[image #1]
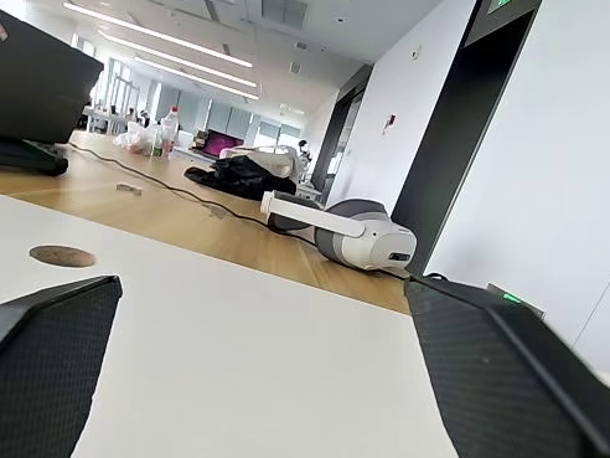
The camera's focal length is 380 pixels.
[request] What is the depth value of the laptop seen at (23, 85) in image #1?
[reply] 29.6 inches
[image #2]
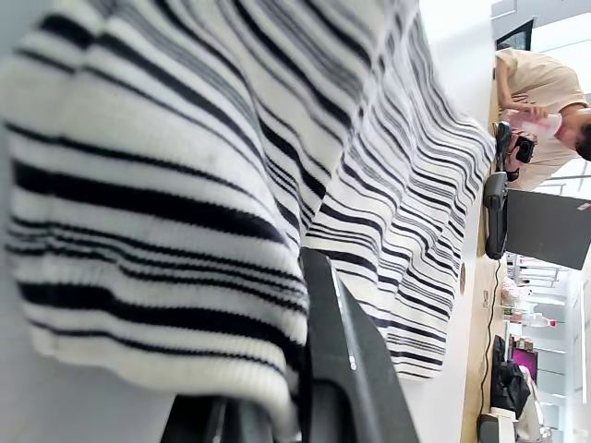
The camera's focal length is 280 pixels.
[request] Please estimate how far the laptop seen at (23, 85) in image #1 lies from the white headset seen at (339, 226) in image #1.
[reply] 28.0 inches
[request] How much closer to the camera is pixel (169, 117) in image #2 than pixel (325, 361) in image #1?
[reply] 7.7 inches
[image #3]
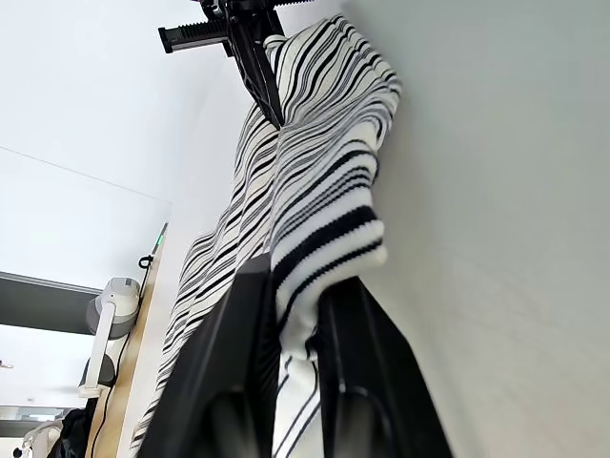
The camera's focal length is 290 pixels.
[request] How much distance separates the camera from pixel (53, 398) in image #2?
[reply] 2.5 inches
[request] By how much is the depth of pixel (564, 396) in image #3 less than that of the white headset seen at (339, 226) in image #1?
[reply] 20.1 inches
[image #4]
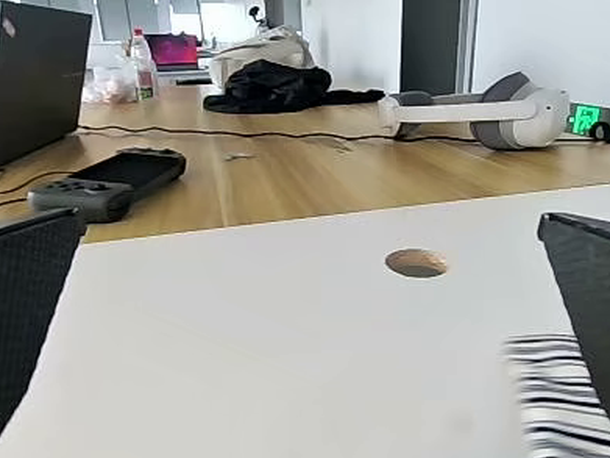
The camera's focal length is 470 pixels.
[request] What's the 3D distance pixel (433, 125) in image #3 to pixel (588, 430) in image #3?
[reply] 5.1 inches
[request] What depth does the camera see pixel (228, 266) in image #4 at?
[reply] 14.8 inches
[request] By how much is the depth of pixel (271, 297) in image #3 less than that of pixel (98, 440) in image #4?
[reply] 6.4 inches
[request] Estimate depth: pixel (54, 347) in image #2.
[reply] 2.5 inches
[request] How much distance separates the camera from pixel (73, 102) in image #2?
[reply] 2.4 inches
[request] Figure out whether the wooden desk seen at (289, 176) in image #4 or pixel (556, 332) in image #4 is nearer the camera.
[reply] pixel (556, 332) in image #4
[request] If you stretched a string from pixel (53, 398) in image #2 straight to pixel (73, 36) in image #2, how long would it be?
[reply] 3.2 inches
